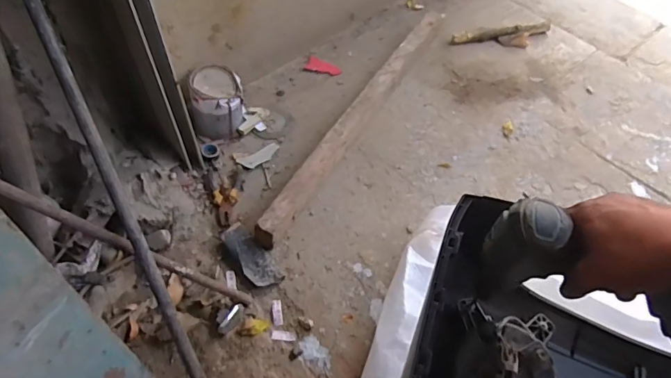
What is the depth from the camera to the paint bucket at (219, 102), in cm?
100.5
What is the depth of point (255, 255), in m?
0.843
